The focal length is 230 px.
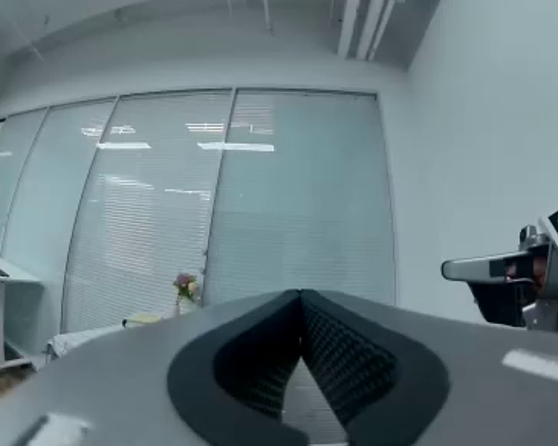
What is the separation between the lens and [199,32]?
178.1cm

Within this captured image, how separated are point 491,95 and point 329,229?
1.13 metres

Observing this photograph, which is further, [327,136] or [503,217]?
[327,136]

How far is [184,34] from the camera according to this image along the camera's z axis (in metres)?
1.79

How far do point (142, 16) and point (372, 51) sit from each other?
2.62m

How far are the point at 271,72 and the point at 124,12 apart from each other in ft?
7.02

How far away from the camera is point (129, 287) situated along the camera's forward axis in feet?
4.44

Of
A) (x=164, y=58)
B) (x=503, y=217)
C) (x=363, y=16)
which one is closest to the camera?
(x=503, y=217)

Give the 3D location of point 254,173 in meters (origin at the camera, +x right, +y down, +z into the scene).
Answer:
(-0.159, -0.313, 1.441)

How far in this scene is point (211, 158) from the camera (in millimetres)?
1485

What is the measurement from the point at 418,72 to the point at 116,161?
8.105ft

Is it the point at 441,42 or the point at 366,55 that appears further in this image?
the point at 366,55

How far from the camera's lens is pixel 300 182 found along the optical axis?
1409mm

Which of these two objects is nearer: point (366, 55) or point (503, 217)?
point (503, 217)

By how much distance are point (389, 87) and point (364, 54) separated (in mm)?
374

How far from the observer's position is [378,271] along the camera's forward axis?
4.142 feet

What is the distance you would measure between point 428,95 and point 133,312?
2.45m

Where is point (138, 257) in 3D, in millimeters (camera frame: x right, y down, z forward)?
(-890, 240, 1389)

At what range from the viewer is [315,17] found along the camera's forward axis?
5.655 ft

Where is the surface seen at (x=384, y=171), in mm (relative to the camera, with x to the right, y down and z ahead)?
(692, -323, 1384)

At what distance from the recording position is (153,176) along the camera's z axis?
1496 mm

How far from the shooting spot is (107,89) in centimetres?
171.5

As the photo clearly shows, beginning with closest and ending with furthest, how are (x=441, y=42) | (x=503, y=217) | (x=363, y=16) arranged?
(x=503, y=217) < (x=441, y=42) < (x=363, y=16)
